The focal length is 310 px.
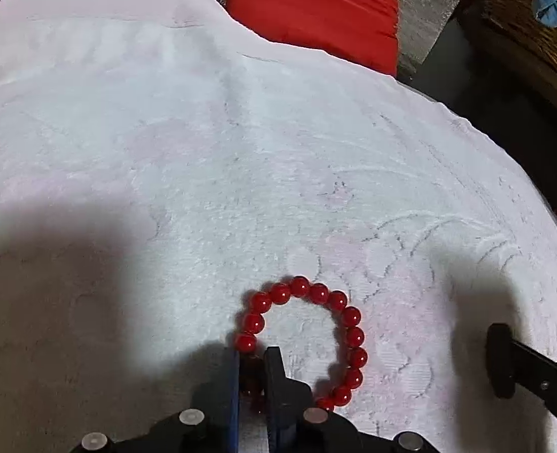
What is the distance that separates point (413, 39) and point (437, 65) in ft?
0.421

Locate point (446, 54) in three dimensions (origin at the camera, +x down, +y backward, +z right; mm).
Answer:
(-569, -783, 545)

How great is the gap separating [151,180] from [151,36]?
23.9cm

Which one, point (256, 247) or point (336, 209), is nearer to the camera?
point (256, 247)

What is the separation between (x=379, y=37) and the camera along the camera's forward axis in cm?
58.6

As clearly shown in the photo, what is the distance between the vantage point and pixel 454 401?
12.4cm

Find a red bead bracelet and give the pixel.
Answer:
[310,335]

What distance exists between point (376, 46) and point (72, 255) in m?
0.708

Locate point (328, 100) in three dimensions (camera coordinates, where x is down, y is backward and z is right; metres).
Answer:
(-0.127, -0.292, 0.051)

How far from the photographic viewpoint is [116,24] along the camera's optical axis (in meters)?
0.273

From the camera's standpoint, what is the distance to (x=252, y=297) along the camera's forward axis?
0.127 meters

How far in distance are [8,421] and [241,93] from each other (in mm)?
264

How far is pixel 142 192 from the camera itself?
0.147 metres

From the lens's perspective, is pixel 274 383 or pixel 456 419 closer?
pixel 274 383

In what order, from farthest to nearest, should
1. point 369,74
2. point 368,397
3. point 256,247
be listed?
point 369,74, point 256,247, point 368,397

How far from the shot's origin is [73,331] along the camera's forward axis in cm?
9.5

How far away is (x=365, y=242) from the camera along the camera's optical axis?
0.553ft

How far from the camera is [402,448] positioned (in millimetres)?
60
